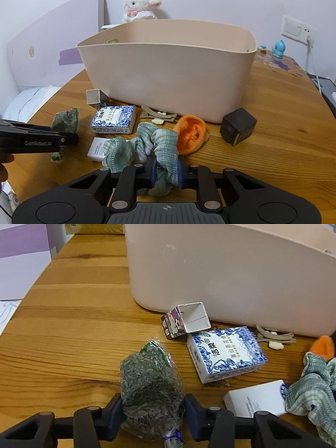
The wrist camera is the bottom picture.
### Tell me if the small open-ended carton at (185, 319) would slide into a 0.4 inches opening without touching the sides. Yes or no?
no

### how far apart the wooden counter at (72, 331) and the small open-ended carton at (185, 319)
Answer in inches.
4.9

